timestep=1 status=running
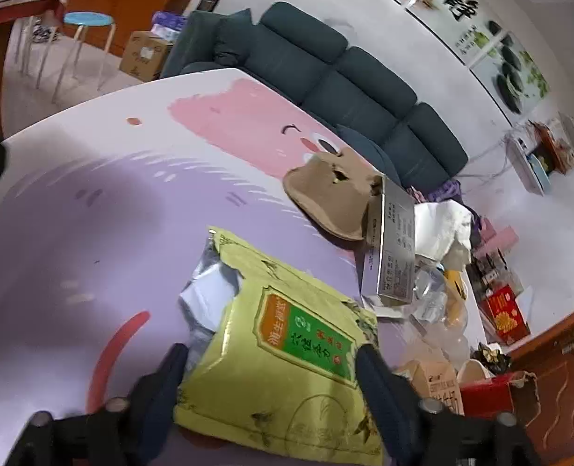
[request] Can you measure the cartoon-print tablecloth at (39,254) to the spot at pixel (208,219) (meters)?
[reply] 0.109
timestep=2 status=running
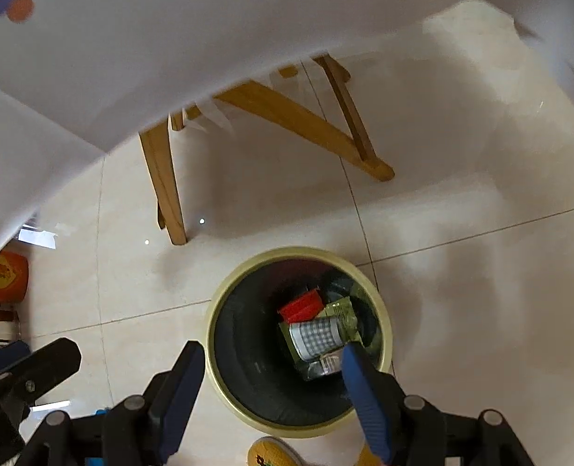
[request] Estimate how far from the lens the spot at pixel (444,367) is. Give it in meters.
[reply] 0.451
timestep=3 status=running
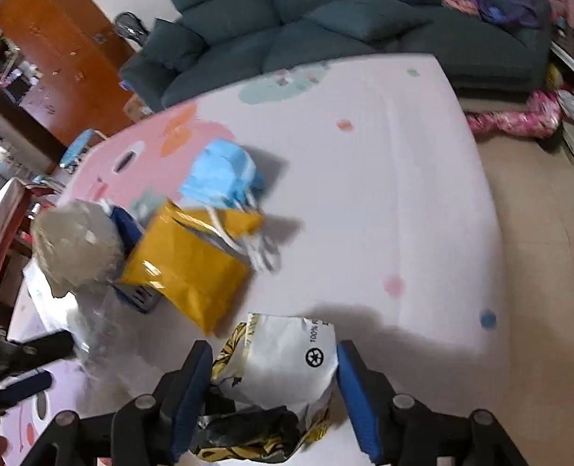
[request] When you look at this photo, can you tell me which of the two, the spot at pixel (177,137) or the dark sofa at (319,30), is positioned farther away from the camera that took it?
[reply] dark sofa at (319,30)
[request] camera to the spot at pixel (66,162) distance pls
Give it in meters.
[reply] 1.284
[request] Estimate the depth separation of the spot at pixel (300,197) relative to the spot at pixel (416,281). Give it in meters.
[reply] 0.059
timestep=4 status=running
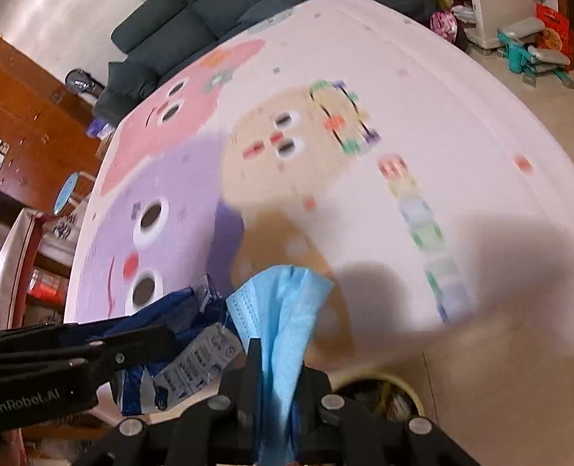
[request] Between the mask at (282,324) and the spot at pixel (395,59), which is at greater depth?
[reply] spot at pixel (395,59)
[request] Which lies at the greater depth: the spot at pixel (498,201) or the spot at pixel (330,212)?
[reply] spot at pixel (330,212)
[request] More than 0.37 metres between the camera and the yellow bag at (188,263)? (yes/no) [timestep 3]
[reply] No.
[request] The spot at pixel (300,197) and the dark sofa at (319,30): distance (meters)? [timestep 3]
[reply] 1.205
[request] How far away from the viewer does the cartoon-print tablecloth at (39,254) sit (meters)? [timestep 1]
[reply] 0.098
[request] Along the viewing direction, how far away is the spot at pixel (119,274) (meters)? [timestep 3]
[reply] 0.182
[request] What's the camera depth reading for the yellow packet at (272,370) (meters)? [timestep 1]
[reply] 0.111
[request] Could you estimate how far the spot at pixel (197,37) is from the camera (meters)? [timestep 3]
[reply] 1.358
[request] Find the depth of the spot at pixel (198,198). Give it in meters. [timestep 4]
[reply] 0.291
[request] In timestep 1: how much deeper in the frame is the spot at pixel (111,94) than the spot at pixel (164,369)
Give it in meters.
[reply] 0.129
